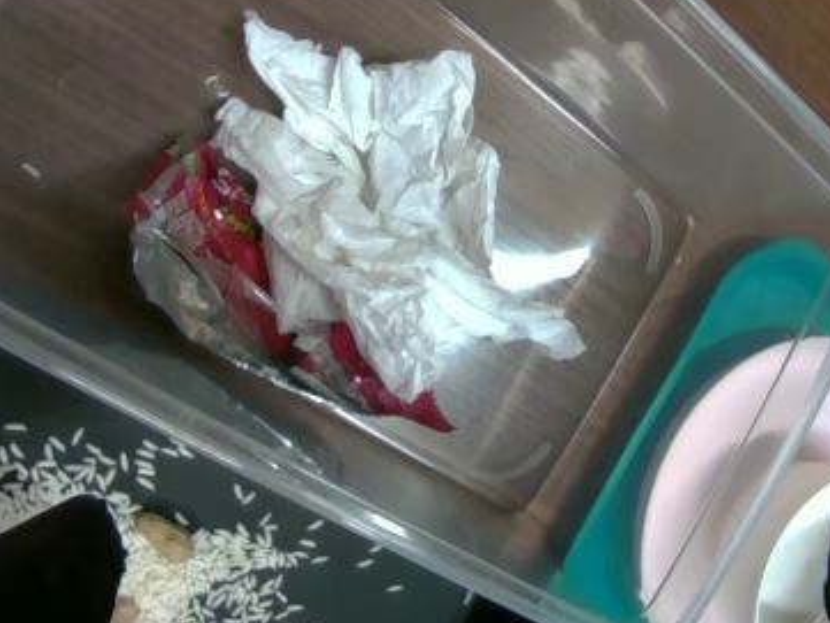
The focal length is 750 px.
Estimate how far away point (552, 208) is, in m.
0.333
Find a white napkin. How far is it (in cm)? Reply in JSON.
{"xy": [373, 171], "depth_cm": 26.6}
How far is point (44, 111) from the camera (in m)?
0.256
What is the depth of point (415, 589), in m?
0.315
